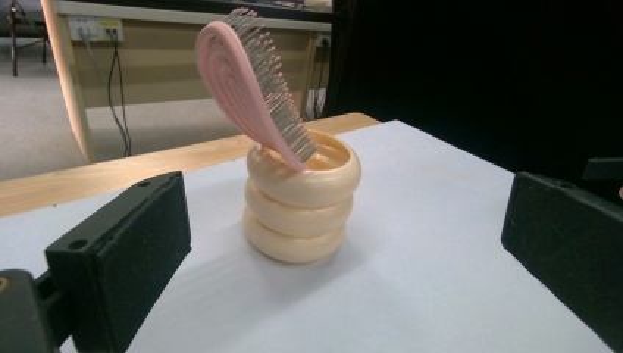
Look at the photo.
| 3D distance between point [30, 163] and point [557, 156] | 219.3 cm |
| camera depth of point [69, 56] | 119.8 cm |
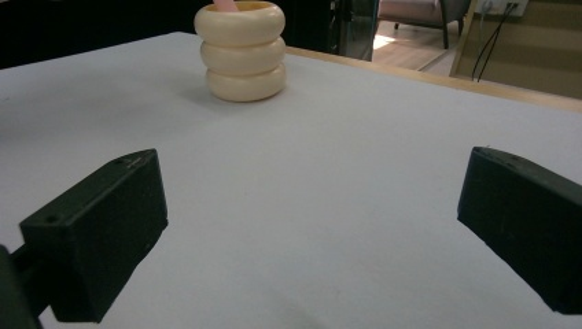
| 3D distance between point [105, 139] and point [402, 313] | 30.2 cm |
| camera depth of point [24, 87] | 41.9 cm |
